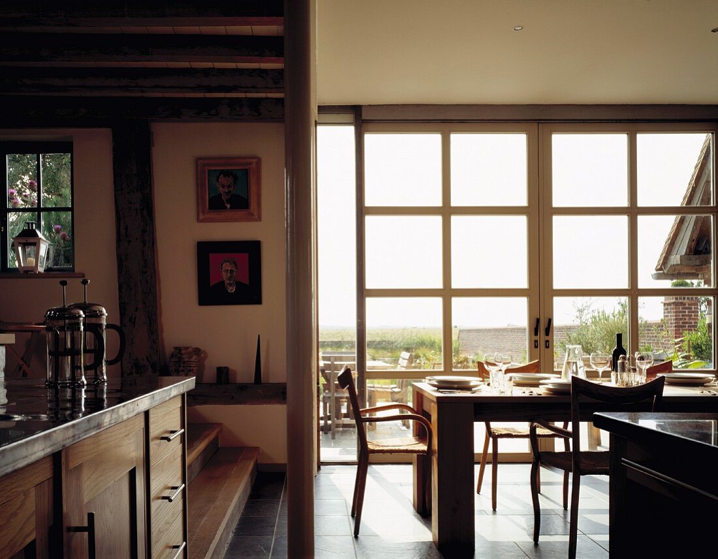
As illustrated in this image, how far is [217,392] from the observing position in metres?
4.43

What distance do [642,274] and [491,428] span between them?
7.36 feet

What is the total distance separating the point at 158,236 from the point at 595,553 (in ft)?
11.9

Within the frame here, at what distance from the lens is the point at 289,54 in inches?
103

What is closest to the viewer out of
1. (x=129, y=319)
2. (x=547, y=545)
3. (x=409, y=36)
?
(x=547, y=545)

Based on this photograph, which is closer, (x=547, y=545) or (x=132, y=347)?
(x=547, y=545)

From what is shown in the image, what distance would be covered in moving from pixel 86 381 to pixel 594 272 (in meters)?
4.28

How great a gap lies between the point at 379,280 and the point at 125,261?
2034mm

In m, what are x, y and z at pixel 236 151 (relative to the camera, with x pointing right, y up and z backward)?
(-0.97, 1.02, -4.52)

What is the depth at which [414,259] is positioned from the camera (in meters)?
4.89

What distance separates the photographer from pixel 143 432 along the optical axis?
1661 millimetres

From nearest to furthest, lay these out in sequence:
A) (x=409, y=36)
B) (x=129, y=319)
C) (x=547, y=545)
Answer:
(x=547, y=545) → (x=409, y=36) → (x=129, y=319)

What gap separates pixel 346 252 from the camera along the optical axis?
16.0ft

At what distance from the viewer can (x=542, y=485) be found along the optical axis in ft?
13.4

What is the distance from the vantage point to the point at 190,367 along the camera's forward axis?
4383 mm

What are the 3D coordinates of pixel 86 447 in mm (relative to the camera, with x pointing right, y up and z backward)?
(-581, -357, -1211)

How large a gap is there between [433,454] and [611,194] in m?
3.09

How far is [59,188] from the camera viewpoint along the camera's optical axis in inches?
180

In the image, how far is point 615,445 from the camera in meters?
1.29

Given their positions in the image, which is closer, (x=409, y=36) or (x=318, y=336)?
(x=409, y=36)

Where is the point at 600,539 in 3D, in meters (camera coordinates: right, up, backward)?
(1.30, -1.41, -3.07)

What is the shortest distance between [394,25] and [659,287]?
323 centimetres
